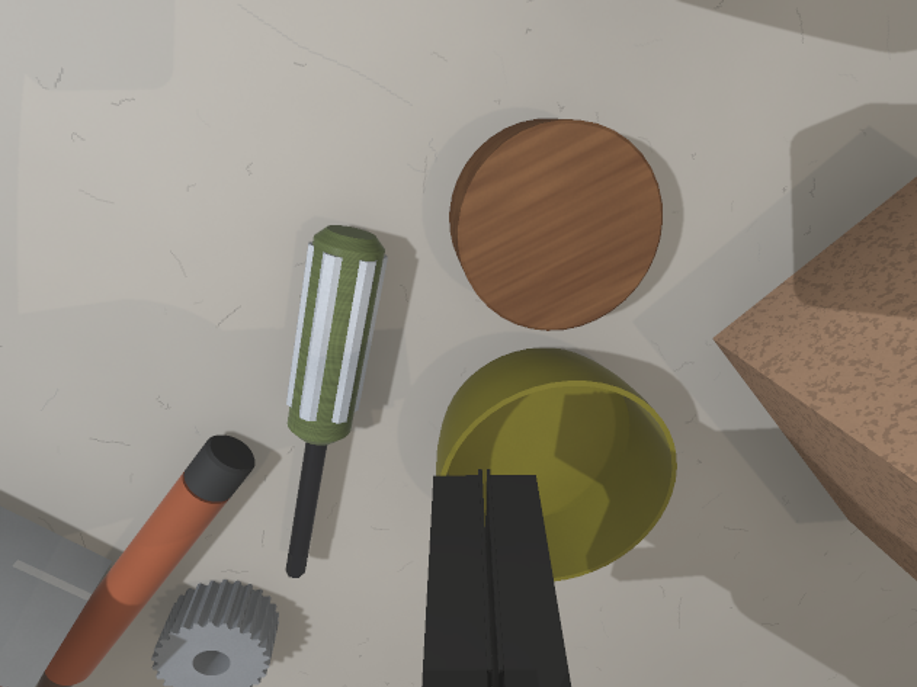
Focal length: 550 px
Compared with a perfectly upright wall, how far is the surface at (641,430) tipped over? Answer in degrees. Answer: 8
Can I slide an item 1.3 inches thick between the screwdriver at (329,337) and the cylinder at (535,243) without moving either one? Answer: no
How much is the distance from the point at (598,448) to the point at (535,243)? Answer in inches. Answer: 3.4
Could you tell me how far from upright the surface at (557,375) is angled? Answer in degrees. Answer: 0
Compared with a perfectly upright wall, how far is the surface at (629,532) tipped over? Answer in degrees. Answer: 2
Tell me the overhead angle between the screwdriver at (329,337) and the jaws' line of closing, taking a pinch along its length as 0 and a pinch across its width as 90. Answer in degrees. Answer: 76
